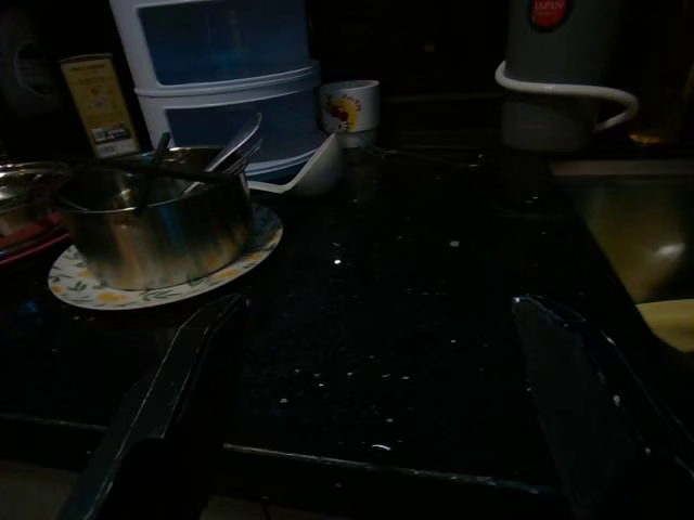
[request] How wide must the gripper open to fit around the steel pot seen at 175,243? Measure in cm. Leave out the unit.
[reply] 8.5
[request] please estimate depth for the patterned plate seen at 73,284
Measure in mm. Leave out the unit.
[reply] 338
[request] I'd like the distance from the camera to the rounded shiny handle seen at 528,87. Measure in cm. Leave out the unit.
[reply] 49.1
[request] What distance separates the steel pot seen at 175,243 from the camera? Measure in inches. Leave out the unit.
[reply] 12.3
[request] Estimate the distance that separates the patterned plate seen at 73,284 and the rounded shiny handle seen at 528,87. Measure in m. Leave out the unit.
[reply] 0.488
